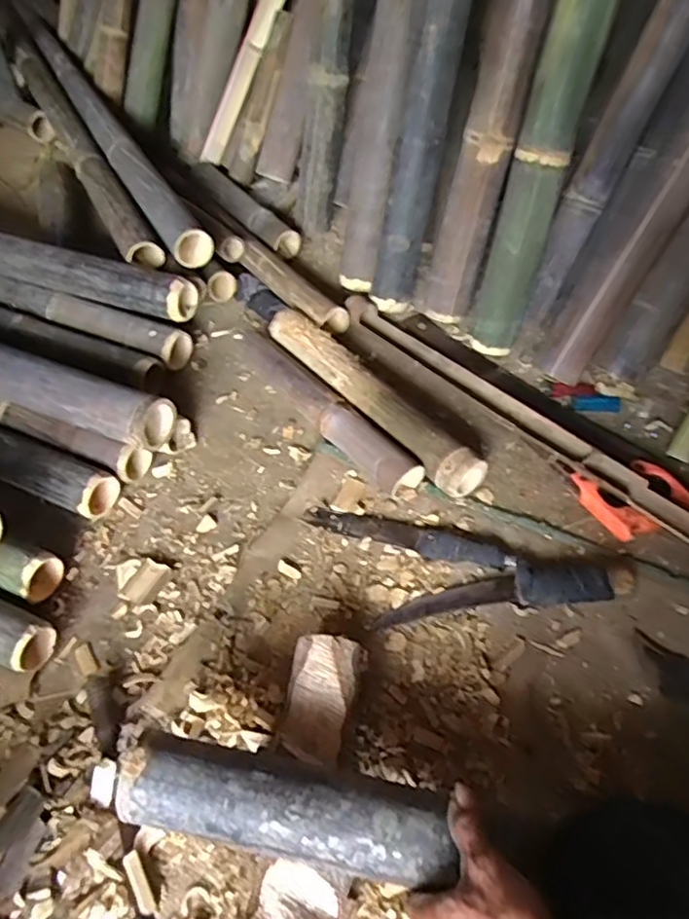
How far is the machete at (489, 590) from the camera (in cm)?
71.6
